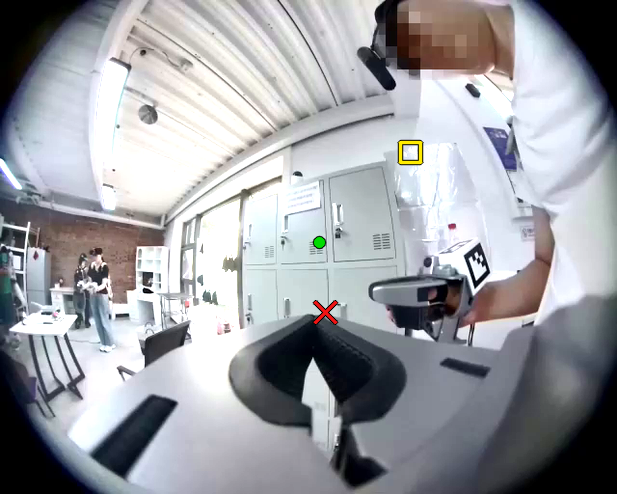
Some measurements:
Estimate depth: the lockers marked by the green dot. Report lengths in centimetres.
68.2 centimetres
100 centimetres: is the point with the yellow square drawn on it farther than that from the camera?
no
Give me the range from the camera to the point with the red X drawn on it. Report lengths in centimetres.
62.5 centimetres
